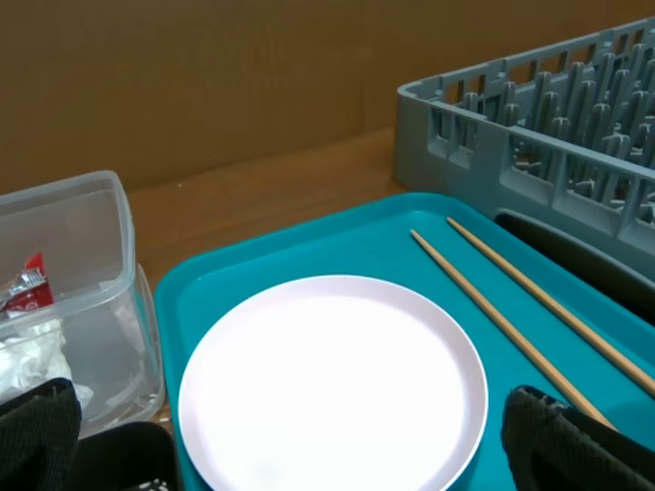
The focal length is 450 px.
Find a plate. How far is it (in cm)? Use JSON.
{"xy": [333, 403], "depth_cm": 27.7}
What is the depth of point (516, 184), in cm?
37.6
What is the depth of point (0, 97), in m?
0.49
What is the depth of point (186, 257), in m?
0.44
